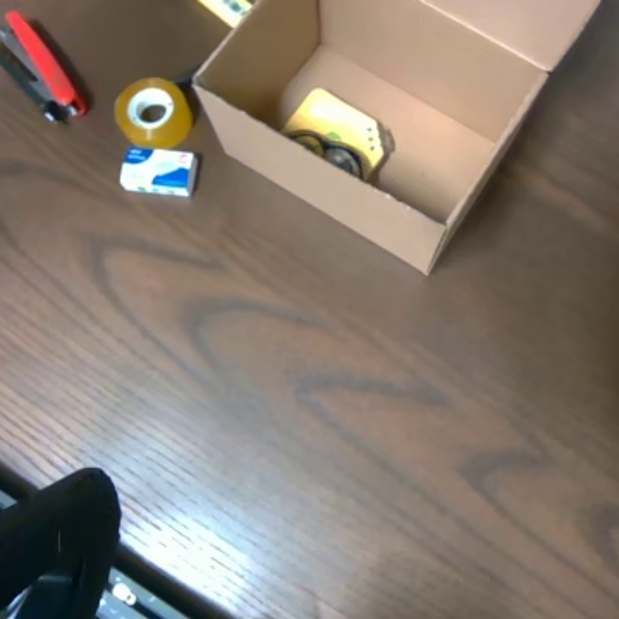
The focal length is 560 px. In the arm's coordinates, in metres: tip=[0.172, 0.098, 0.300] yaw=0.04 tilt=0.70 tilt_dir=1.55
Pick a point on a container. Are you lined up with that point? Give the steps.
Container: at (329, 189)
Where the gripper would land if it went straight down: (356, 474)
Gap right in the image ≈ -0.022 m
Gap up in the image ≈ 0.191 m
Image right, in the arm's axes = (cos(yaw), sin(yaw)) = (cos(0.04), sin(0.04)) = (0.999, 0.040)
Image up, in the arm's axes = (-sin(yaw), cos(yaw)) = (-0.040, 0.999)
Move = gap right × image right + gap up × image up = -0.022 × (0.999, 0.040) + 0.191 × (-0.040, 0.999) = (-0.030, 0.190) m
Goal = tip + move = (0.172, 0.098) + (-0.030, 0.190) = (0.142, 0.288) m
Length of the move = √((-0.030)² + 0.190²) = 0.192 m
Lined up (within 0.02 m)? 0.192 ≥ 0.02, so no
